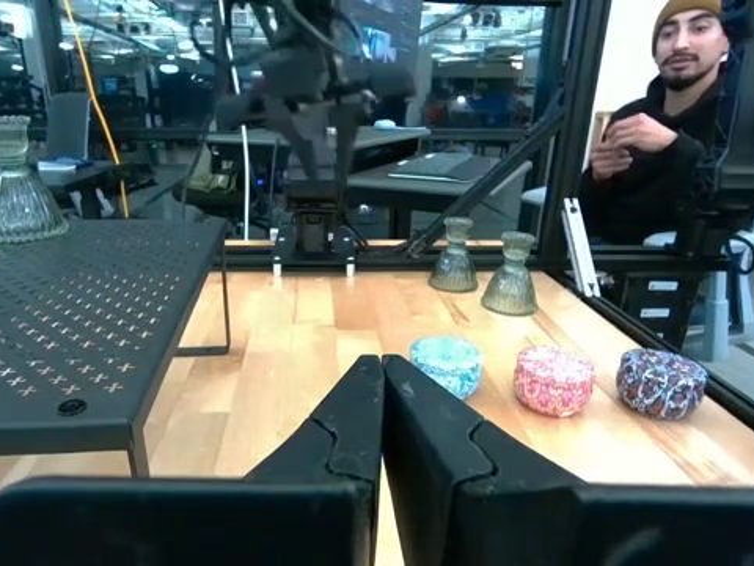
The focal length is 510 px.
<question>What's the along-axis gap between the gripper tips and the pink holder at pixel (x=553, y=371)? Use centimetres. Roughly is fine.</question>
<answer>27</answer>
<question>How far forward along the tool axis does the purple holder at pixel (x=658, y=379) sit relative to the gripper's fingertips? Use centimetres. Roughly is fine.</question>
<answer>26</answer>
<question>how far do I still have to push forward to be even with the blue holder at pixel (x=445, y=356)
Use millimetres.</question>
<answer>294</answer>
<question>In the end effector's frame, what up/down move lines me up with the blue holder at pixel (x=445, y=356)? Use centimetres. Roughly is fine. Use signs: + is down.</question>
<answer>+15</answer>
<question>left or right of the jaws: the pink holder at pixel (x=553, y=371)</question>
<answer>right</answer>
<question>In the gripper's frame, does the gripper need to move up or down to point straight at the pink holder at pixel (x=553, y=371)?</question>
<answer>down</answer>
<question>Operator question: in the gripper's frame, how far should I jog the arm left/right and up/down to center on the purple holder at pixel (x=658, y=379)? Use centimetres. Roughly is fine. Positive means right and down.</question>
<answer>[+25, +15]</answer>
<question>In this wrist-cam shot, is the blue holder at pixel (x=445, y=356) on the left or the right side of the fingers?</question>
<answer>right</answer>
